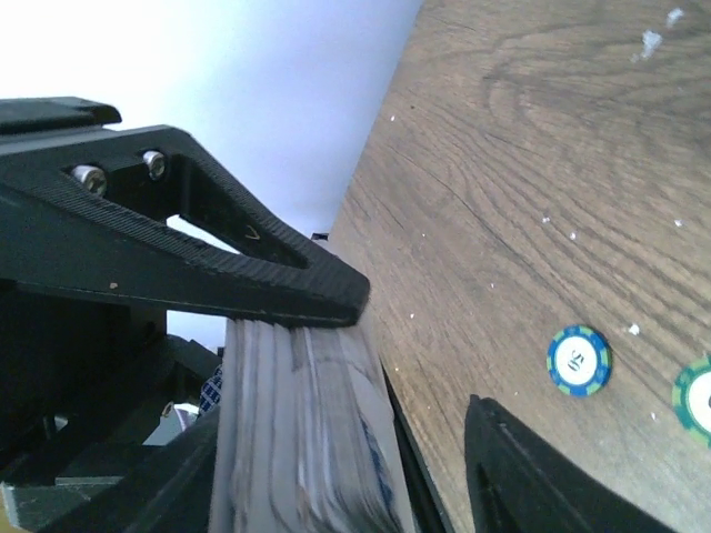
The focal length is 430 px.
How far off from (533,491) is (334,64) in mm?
620

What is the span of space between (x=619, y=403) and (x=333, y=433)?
20.8cm

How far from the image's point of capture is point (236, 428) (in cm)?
7.4

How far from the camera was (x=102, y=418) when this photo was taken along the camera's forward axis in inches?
4.53

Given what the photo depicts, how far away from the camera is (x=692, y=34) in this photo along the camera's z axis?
0.736 feet

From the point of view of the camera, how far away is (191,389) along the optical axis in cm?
14.3

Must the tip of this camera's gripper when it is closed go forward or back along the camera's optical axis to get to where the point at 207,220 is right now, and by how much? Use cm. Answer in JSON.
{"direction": "forward", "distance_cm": 2.3}

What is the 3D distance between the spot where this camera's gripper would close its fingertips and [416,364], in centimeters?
31.0

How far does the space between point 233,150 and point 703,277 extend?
57.0 cm

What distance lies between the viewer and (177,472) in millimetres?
63

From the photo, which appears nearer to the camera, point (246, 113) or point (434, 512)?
point (434, 512)

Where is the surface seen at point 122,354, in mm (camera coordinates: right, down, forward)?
(-70, 27, 131)

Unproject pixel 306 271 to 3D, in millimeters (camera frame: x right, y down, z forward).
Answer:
(-10, 1, 96)

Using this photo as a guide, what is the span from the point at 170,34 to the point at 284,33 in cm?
14.1

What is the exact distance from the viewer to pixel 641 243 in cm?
22.8

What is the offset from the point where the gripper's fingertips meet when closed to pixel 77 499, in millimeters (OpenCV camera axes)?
(-69, 22, 9)

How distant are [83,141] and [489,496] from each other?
116mm

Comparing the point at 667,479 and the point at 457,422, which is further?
the point at 457,422

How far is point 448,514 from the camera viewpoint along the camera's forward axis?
32.1cm

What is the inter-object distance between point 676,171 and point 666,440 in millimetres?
132

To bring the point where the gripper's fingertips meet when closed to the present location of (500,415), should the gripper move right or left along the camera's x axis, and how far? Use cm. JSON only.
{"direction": "right", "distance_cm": 2.7}

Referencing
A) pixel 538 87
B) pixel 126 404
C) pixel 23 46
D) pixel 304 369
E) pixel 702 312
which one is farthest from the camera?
pixel 23 46

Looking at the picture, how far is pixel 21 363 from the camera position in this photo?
0.097m

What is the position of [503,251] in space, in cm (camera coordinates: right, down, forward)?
(11.1, -1.1, 32.0)

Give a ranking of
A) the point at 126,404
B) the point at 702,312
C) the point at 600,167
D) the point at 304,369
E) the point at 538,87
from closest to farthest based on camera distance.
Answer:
the point at 304,369 < the point at 126,404 < the point at 702,312 < the point at 600,167 < the point at 538,87

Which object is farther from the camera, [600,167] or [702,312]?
[600,167]

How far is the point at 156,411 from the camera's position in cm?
13.2
